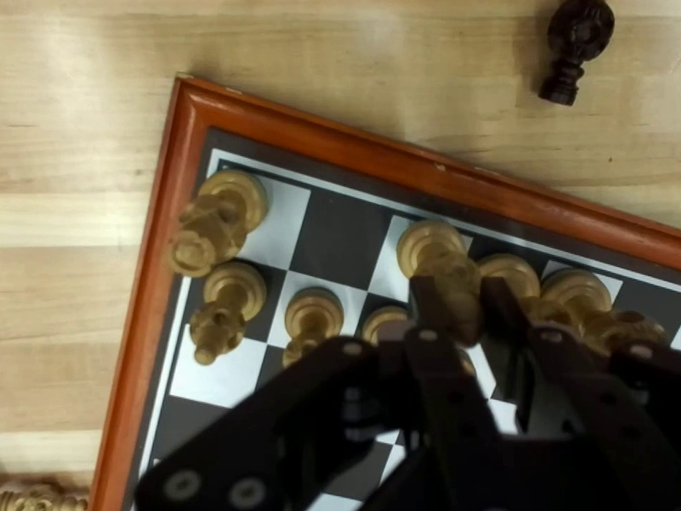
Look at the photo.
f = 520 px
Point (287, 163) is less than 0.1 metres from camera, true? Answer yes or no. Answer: no
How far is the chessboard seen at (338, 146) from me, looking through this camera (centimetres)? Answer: about 24 centimetres
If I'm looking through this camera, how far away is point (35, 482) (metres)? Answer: about 0.31 metres
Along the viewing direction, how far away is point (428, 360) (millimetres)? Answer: about 114 millimetres
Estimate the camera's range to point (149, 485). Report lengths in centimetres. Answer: about 8 centimetres
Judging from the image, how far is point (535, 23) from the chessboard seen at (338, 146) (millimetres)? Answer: about 107 millimetres
